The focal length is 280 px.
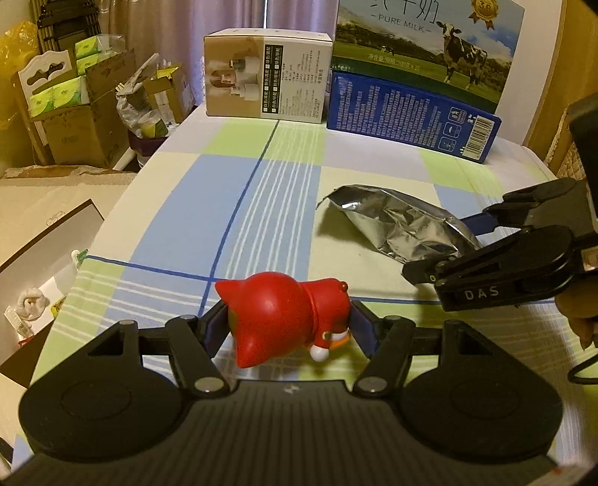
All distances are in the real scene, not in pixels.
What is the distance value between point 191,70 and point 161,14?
384 millimetres

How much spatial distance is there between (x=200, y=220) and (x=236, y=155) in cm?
11.4

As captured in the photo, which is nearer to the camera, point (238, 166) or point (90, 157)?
point (238, 166)

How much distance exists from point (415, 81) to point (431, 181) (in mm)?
145

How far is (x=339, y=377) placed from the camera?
158mm

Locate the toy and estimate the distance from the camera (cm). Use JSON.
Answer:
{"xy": [288, 318], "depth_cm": 12.1}

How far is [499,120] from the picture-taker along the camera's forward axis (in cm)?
32.1

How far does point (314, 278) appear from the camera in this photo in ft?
0.687

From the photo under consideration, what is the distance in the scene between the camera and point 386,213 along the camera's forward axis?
0.682 ft

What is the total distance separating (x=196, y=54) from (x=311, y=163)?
1291 mm

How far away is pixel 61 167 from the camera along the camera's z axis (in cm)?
75.2

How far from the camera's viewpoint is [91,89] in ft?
2.010

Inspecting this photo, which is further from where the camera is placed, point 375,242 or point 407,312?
point 375,242

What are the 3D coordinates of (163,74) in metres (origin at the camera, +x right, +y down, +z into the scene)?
(-0.430, -0.548, 0.754)

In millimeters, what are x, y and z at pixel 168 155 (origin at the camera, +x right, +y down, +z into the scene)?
(-153, -101, 313)

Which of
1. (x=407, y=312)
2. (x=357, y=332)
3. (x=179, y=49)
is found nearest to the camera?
(x=357, y=332)

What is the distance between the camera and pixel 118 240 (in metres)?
0.217

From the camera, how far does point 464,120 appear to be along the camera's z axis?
0.337 m
